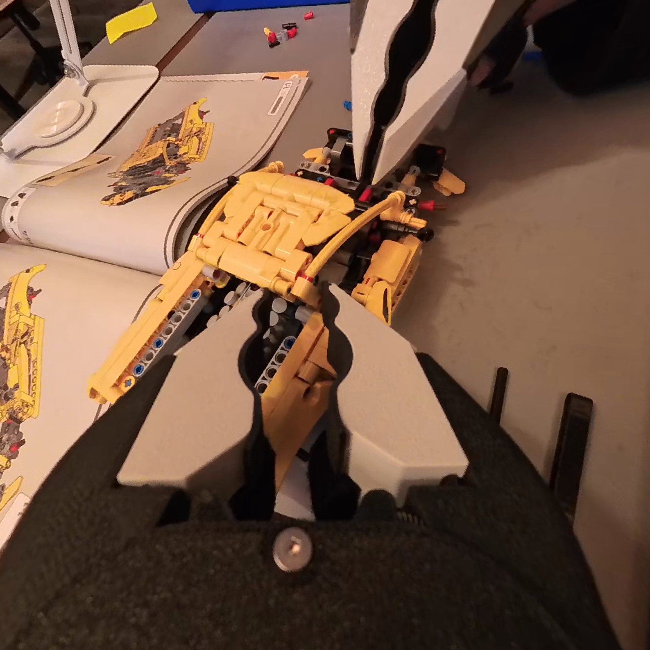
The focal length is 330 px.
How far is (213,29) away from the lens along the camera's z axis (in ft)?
1.316

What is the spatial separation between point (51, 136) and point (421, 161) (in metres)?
0.408

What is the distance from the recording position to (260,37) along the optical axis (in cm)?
37.0

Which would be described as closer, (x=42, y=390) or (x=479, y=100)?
(x=42, y=390)

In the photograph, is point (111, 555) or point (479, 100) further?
point (479, 100)

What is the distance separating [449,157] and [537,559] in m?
0.252

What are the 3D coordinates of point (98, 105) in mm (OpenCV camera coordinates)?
(-270, -260, 367)

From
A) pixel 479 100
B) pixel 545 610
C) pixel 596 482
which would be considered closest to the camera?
pixel 545 610

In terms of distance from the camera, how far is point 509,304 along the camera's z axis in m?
0.191

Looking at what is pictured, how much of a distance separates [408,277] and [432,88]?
3.66 inches

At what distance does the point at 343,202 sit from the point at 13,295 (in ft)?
0.807

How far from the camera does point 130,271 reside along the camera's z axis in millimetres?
230

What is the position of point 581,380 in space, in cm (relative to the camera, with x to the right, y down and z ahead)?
(12.2, 2.7, 16.9)

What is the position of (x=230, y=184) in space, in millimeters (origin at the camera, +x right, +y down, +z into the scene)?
(-59, -87, 198)

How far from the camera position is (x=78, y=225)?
23.4 centimetres

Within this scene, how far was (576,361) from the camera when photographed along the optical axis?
174 millimetres

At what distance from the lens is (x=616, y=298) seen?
0.602 feet

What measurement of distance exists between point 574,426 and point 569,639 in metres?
0.136

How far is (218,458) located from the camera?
65mm

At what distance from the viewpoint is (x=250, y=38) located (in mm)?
374

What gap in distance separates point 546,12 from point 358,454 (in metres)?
0.257

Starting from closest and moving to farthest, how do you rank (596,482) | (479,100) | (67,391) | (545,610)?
(545,610) → (596,482) → (67,391) → (479,100)

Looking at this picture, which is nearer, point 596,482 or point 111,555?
point 111,555
